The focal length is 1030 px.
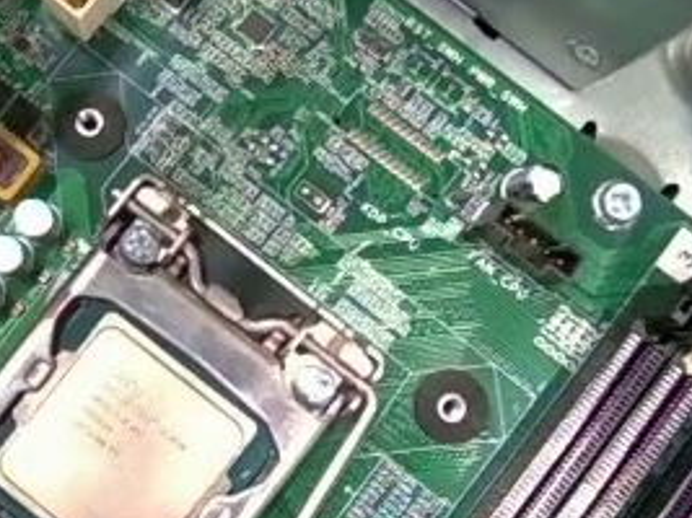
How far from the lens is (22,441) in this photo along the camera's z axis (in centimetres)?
15.6

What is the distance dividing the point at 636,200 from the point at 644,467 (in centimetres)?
4.3

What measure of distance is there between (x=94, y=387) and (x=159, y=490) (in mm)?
19

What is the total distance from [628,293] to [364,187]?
0.154ft

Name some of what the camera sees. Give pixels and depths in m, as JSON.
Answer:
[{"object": "cpu", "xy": [115, 439], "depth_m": 0.158}]

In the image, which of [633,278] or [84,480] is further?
[633,278]

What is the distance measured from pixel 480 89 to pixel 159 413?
76mm

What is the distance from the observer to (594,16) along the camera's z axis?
16.4cm

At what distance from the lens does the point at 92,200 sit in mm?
167

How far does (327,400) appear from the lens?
16.9cm

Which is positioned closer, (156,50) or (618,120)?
(156,50)

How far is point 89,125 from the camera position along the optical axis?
0.17 metres

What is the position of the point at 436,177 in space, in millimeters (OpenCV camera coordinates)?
(15, -14, 176)

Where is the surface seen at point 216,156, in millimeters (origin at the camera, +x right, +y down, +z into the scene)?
(-22, -17, 171)

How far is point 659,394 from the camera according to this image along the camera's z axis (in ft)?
0.57

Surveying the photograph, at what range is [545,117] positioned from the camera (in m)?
0.18

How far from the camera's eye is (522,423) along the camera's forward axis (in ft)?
0.58
